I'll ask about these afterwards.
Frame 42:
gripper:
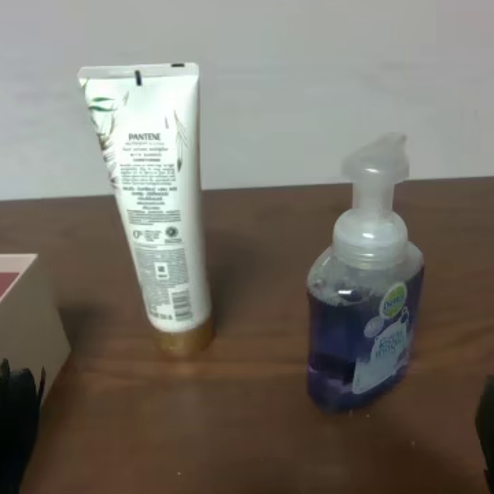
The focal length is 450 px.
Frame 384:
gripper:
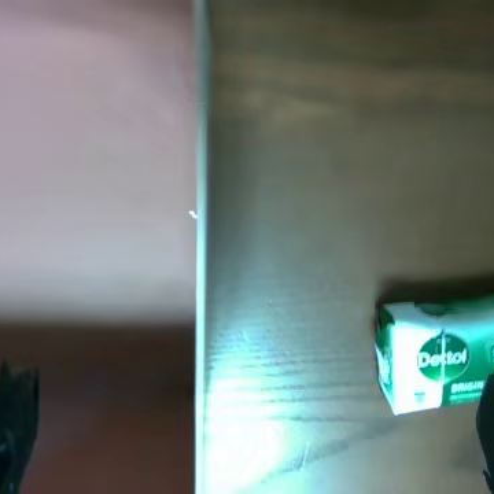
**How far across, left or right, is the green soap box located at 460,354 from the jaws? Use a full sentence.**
The TCP must translate sideways to align with the green soap box located at 460,354, by 10.3 centimetres to the right.

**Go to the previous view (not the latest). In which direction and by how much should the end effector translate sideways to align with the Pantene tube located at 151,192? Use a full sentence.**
The left-right offset of the Pantene tube located at 151,192 with respect to the end effector is 6.8 centimetres to the left.

